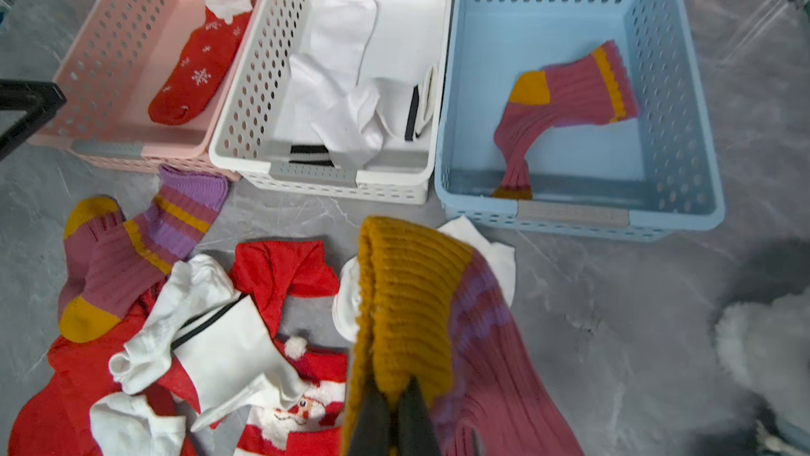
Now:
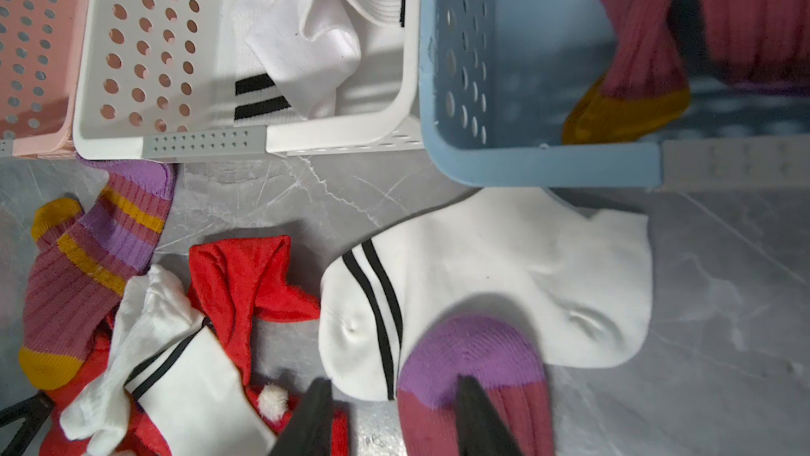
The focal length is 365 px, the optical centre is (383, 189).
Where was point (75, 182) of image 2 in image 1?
[115, 188]
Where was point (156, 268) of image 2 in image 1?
[202, 256]
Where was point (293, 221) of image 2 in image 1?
[321, 235]
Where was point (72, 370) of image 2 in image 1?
[106, 328]
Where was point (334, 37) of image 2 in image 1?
[368, 136]
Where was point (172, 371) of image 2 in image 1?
[211, 328]
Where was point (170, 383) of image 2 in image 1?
[206, 338]
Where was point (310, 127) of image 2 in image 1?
[377, 174]
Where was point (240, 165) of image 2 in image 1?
[284, 196]
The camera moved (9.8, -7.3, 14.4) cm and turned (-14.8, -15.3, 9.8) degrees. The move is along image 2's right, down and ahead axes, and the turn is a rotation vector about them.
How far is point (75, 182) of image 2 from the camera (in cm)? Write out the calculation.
Same point in image 1: (115, 188)
Lens distortion: small
With the camera's turn undone = (115, 188) rotated by (14.8, 15.3, -9.8) degrees = (235, 132)
Parallax in x = 235 − 75 = 160 px
Pixels from centre = 235 − 383 = -148 px
Depth = (focal length × move right − pixels from centre × move ahead) ÷ parallax = (365 × 9.8 − (-148) × 14.4) ÷ 160 = (3577 − (-2131.2)) ÷ 160 = 5708.2 ÷ 160 = 35.7 cm
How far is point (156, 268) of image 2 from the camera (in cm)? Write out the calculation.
Same point in image 1: (202, 256)
Lens distortion: small
With the camera's turn undone = (202, 256) rotated by (14.8, 15.3, -9.8) degrees = (319, 178)
Parallax in x = 319 − 156 = 163 px
Pixels from centre = 319 − 383 = -64 px
Depth = (focal length × move right − pixels from centre × move ahead) ÷ parallax = (365 × 9.8 − (-64) × 14.4) ÷ 163 = (3577 − (-921.6)) ÷ 163 = 4498.6 ÷ 163 = 27.6 cm
